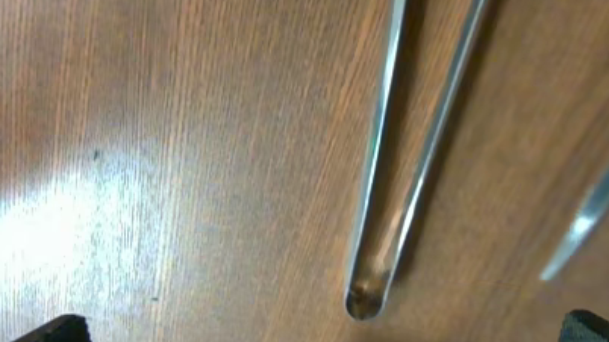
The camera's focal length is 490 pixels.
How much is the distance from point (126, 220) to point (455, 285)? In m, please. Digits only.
0.181
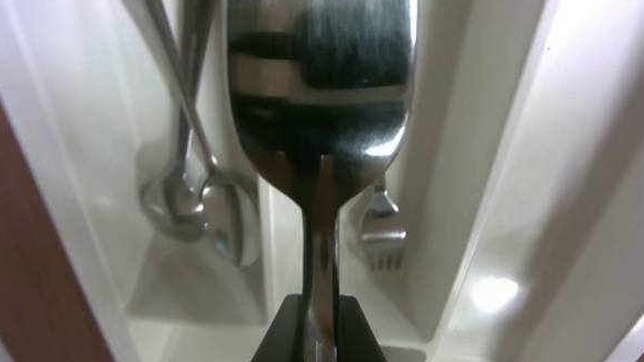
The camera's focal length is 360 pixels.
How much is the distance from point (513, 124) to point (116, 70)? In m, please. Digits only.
0.196
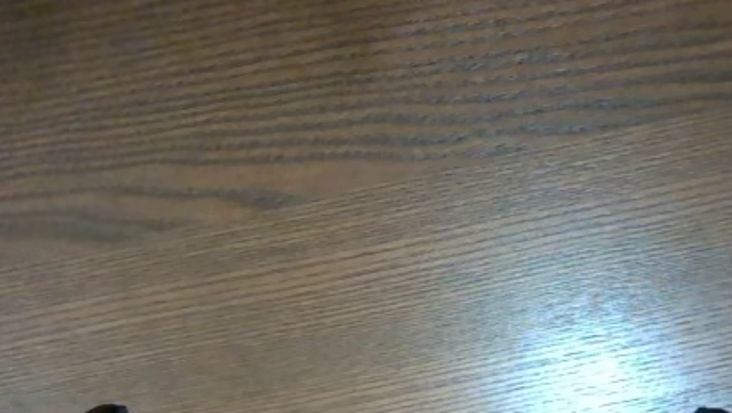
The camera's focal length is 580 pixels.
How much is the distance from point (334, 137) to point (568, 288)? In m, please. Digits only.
0.093
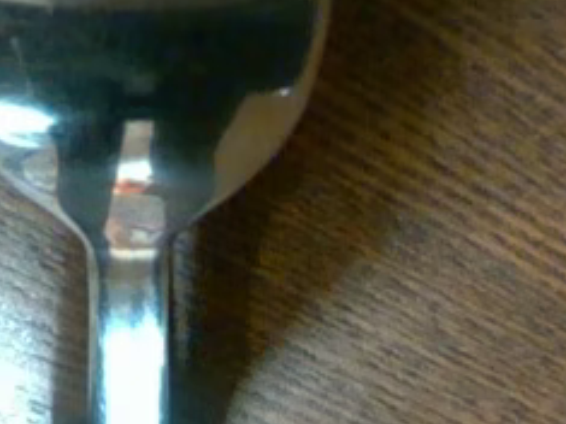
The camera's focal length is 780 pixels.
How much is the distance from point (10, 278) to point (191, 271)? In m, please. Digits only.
0.019
